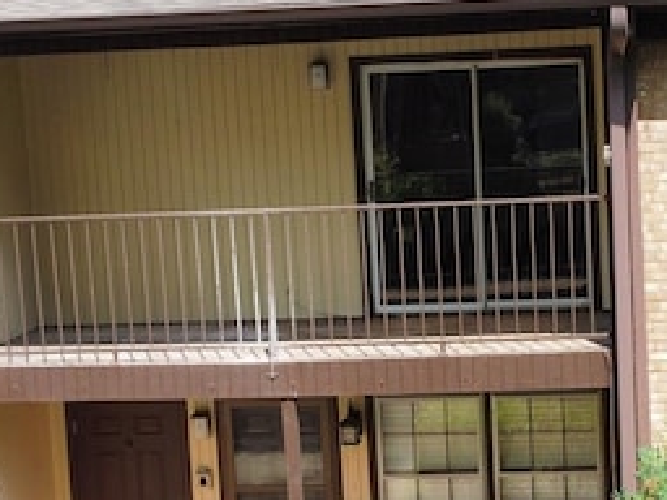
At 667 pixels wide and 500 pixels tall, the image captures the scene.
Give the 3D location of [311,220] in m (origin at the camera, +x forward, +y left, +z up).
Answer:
(9.99, 0.17, 0.25)

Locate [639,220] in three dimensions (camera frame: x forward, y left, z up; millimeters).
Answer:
(8194, -2152, 209)

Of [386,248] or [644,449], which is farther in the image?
[386,248]

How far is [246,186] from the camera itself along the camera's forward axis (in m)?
9.99

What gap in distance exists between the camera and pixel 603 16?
7.99m

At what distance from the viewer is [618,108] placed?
7.94 metres

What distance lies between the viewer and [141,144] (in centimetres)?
1011

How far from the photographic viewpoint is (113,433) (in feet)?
34.5

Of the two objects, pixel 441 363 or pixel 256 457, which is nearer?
pixel 441 363

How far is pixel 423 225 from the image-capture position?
389 inches

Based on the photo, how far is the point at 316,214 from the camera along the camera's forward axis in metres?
9.98

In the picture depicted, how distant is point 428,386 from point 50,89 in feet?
13.6

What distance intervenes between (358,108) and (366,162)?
448 mm

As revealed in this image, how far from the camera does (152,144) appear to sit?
10.1 metres

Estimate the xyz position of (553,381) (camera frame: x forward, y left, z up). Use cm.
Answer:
(839, -157, -94)

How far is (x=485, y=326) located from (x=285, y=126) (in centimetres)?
232

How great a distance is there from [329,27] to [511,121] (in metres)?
1.85

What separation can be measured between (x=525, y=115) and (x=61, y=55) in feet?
12.4

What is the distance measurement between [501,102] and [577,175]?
0.86 metres

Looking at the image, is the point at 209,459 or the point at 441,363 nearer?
the point at 441,363

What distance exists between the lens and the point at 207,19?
816 centimetres
